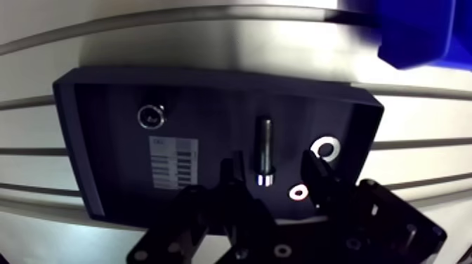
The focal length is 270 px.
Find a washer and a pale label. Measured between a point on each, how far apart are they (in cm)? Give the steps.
Washer: at (325, 148), depth ≈ 19.2 cm
Pale label: at (173, 163), depth ≈ 20.1 cm
Difference across the image ≈ 11.5 cm
Depth difference = 20.1 - 19.2 = 0.9 cm
Total distance = sqrt(difference across the image^2 + depth difference^2) = sqrt(11.5^2 + 0.9^2) = 11.5 cm
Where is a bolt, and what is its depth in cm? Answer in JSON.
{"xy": [264, 147], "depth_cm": 18.1}
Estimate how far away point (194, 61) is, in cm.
16.8
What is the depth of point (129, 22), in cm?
15.9
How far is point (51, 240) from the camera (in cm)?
25.9
